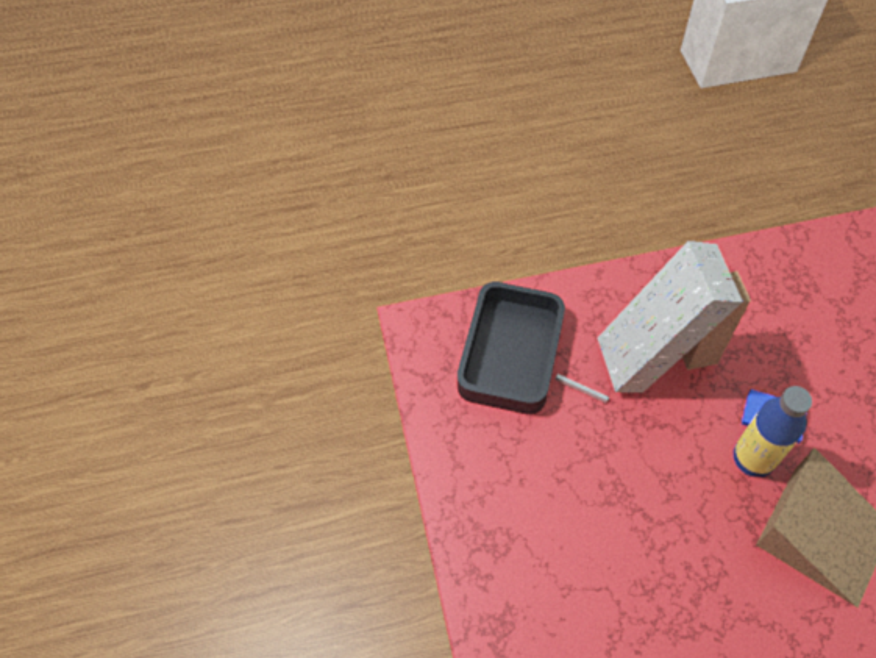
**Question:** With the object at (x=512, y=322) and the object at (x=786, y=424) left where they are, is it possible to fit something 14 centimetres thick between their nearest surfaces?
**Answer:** yes

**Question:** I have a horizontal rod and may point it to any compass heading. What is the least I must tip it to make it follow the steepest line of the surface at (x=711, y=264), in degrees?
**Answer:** 23

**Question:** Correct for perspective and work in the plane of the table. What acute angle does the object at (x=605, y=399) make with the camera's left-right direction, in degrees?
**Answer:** 29

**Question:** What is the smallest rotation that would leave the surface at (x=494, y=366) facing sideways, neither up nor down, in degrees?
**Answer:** 90

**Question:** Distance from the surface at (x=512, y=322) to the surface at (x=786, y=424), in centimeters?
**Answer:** 37

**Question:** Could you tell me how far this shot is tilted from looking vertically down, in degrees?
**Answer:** 31

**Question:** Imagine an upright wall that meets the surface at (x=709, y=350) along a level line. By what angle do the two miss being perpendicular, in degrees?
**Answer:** 90

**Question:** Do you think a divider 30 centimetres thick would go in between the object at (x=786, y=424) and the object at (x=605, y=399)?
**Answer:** no

